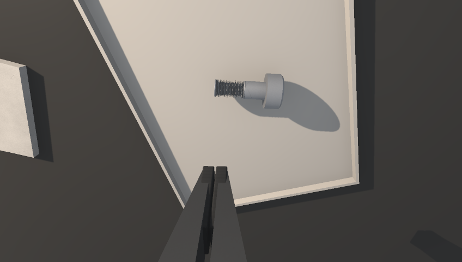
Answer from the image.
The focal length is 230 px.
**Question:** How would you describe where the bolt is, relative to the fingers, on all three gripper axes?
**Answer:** 3.0 centimetres right, 2.9 centimetres up, 7.8 centimetres forward

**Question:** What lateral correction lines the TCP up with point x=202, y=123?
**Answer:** 2.1 centimetres left

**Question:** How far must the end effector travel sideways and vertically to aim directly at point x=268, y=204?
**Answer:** 5.6 centimetres right, 13.1 centimetres down

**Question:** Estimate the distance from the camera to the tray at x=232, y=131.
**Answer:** 24.1 centimetres

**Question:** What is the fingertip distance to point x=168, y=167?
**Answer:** 13.6 centimetres

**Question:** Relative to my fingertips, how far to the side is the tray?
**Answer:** 1.0 centimetres right

